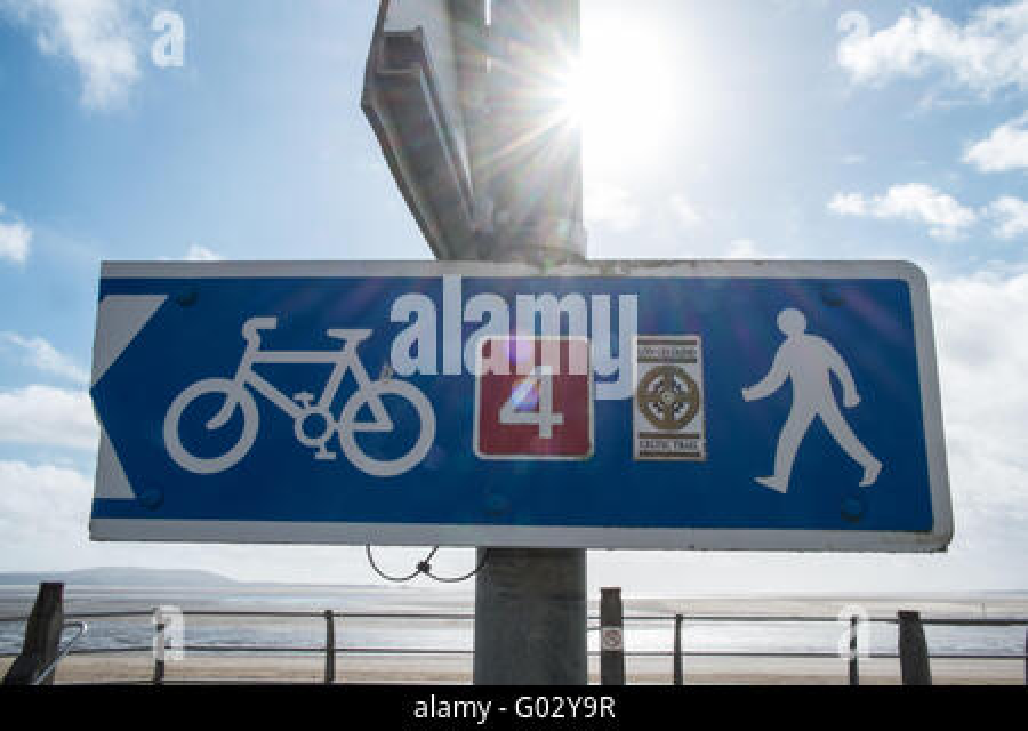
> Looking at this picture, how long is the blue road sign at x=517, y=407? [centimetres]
About 69.0 centimetres
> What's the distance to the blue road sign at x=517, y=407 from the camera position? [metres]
About 0.740 metres
